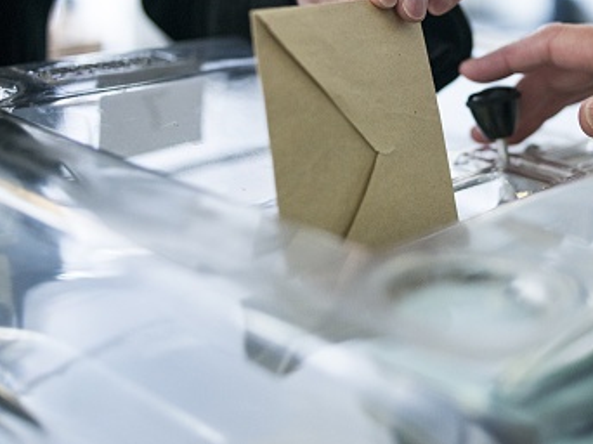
[request] What is the length of the kraft paper envelope @ (352,122) at its widest or tallest, whichever is longer? Round it.
[reply] 0.13m
[request] How wide is the kraft paper envelope @ (352,122), so I know how far to open the claw? Round it.
[reply] 0.09m
[request] Estimate the distance from the camera to the kraft paper envelope @ (352,122). Round it.
[reply] 0.74m
